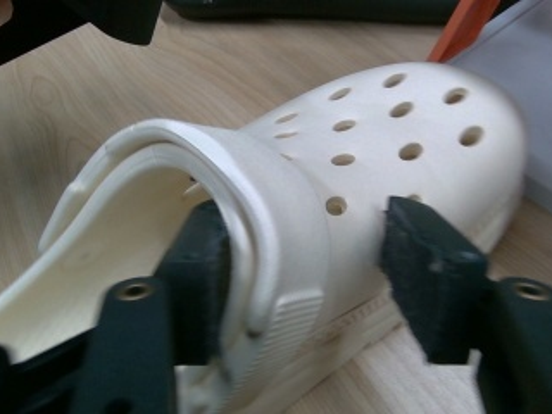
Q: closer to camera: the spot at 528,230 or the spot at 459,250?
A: the spot at 459,250
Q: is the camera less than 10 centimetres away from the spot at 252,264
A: yep
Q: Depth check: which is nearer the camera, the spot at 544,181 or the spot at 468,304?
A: the spot at 468,304
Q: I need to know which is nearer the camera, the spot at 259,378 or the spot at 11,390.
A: the spot at 11,390
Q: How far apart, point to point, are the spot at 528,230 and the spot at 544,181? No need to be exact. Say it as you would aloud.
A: three centimetres
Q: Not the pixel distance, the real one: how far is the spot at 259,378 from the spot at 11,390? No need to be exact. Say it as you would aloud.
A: five centimetres
